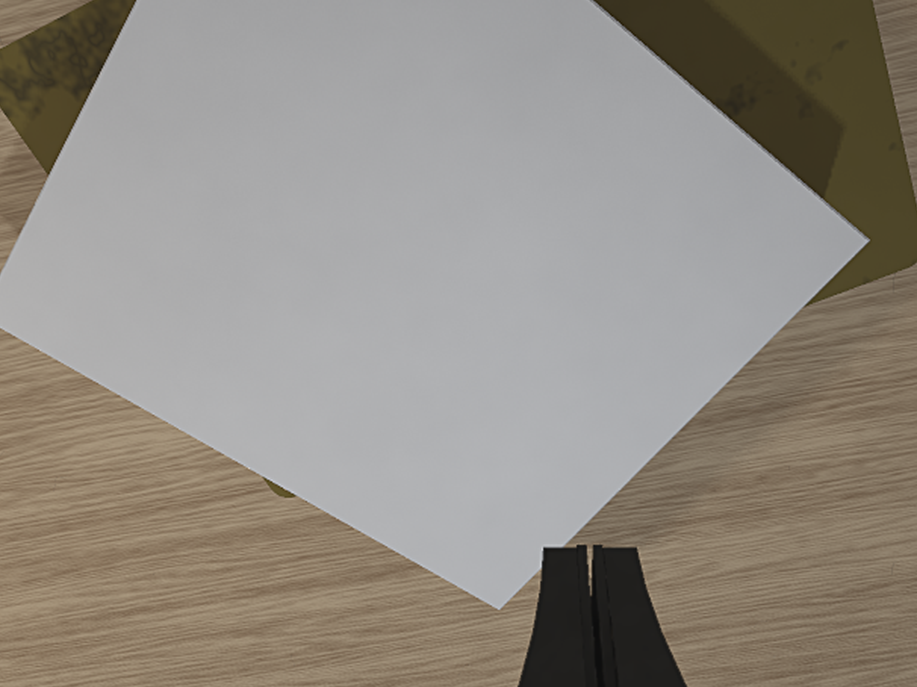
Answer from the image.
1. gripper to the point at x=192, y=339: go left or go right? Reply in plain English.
With the gripper as reference, the point at x=192, y=339 sits to the left.
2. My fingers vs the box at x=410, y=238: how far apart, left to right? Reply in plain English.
Centering the tool tip on the box calls for a sideways translation of 56 millimeters to the left.
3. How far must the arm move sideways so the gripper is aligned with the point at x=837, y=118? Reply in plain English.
Taken left-right from the claw, the point at x=837, y=118 is located 117 millimeters to the right.
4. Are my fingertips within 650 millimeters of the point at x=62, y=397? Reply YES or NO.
YES.
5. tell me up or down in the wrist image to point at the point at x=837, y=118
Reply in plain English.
Judging by the wrist camera, the tool tip reaches alignment with the point at x=837, y=118 by moving up.
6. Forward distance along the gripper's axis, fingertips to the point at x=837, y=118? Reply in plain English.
In the gripper's forward direction, the gap from the tips to the point at x=837, y=118 measures 249 millimeters.
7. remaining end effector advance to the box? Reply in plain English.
Looking down the gripper's axis, the fingertips are behind the box by 192 millimeters.
